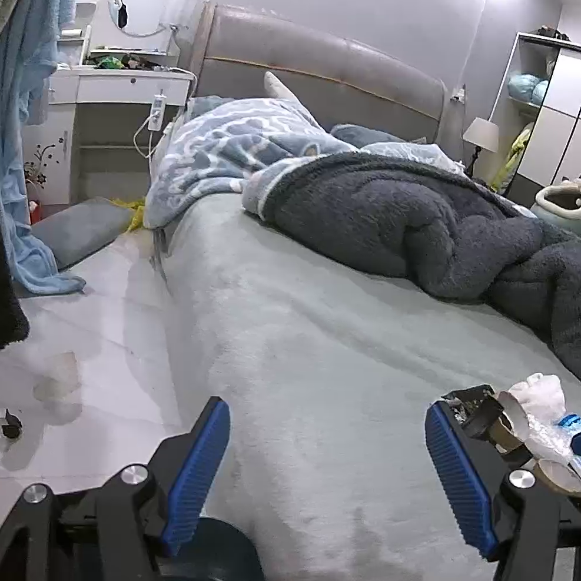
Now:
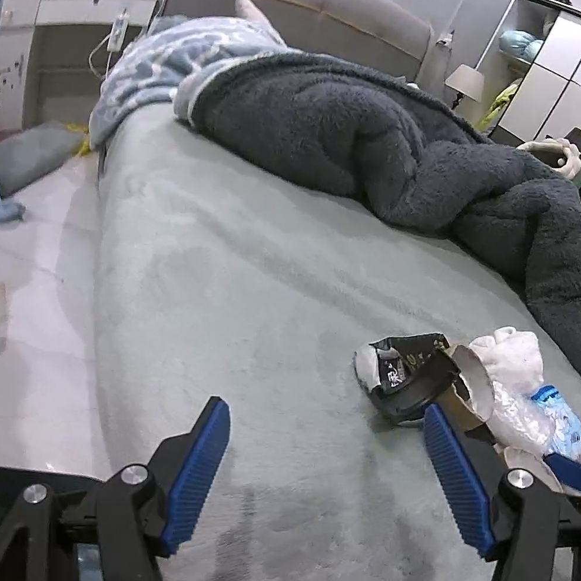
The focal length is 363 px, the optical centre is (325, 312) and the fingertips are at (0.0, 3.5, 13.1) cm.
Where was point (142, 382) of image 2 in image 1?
[277, 437]
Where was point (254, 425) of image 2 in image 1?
[364, 464]
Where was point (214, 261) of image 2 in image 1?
[317, 343]
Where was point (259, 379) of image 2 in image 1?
[371, 428]
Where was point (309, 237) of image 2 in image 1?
[380, 317]
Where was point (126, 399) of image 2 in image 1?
[263, 454]
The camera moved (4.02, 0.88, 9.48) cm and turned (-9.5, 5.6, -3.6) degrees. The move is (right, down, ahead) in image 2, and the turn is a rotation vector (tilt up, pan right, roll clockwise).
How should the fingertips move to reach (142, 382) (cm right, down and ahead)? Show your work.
Same point in image 1: (277, 437)
Lens distortion: too large to triangulate
Depth ~ 19.7 cm
Right of the camera ~ -11.1 cm
Down from the camera ~ 4.3 cm
From the fingertips = (right, down, depth) - fingertips = (-11.1, 4.3, 19.7) - (0.0, 3.5, 13.1) = (-11.1, 0.8, 6.6) cm
Between the fingers? no
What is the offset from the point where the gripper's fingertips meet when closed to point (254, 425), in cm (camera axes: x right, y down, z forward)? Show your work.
Same point in image 1: (364, 464)
Lens distortion: too large to triangulate
Depth ~ 17.8 cm
Right of the camera ~ -3.7 cm
Down from the camera ~ 5.8 cm
From the fingertips = (right, down, depth) - fingertips = (-3.7, 5.8, 17.8) - (0.0, 3.5, 13.1) = (-3.7, 2.3, 4.7) cm
Between the fingers? no
